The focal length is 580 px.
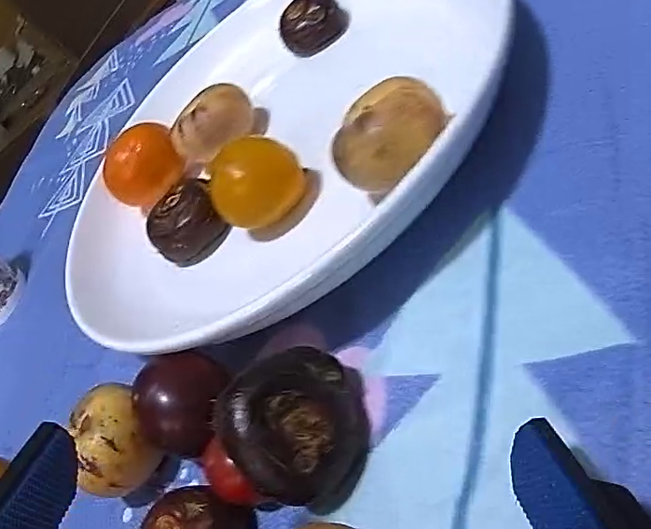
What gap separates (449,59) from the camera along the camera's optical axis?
22.8 cm

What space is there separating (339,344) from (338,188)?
0.067 m

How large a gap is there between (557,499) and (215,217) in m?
0.194

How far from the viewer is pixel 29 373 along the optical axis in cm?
32.6

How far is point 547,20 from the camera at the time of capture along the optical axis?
22.2 centimetres

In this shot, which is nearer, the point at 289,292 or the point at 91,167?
the point at 289,292

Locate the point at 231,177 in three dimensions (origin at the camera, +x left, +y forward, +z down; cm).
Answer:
(3.6, 21.9, -3.4)

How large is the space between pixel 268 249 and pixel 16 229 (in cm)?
39.2

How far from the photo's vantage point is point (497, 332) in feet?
0.531

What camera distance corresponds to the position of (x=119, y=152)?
0.285m

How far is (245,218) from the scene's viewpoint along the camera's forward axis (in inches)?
8.82

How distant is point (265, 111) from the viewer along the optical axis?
0.999 ft

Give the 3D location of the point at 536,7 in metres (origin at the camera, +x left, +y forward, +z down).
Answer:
(-0.097, 0.230, -0.116)

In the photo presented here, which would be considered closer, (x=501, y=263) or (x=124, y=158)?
(x=501, y=263)

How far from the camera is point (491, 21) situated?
188 mm

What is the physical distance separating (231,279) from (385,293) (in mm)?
72

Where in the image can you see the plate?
[200,324]

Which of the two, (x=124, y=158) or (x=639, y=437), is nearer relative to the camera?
(x=639, y=437)
